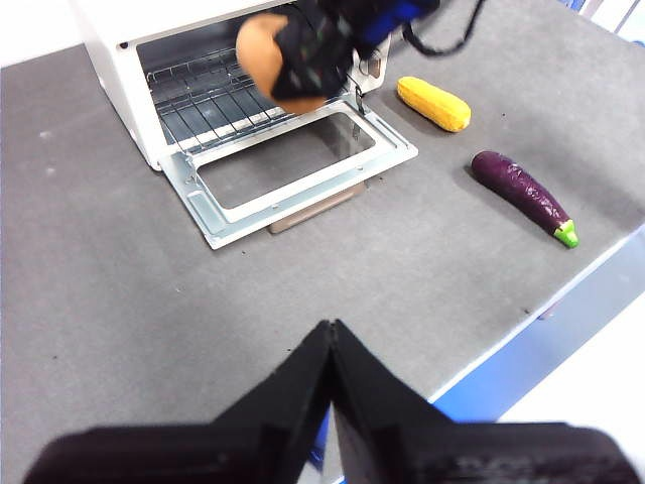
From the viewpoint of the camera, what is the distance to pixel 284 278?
528mm

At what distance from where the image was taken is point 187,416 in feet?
1.434

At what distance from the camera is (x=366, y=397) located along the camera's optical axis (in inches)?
3.38

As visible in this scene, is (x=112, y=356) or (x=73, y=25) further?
(x=73, y=25)

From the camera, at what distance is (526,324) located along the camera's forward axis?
51.1 centimetres

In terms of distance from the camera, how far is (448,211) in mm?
596

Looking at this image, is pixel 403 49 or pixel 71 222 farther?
pixel 403 49

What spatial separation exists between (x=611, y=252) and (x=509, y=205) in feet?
0.436

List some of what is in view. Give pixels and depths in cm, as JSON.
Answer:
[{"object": "potato", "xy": [259, 52], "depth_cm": 41.7}, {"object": "oven", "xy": [202, 81], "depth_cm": 67.6}]

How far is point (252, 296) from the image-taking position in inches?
20.20

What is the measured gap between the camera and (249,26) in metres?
0.427

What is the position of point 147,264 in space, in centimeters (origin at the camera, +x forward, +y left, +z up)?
(53.2, 21.1, -2.6)

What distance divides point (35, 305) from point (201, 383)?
207 mm

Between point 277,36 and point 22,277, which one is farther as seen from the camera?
point 22,277

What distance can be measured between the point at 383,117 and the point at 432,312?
1.072ft

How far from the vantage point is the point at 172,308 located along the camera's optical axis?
50.1cm

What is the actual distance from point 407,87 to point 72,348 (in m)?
0.562

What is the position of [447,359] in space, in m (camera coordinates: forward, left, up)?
(0.481, -0.124, -0.123)
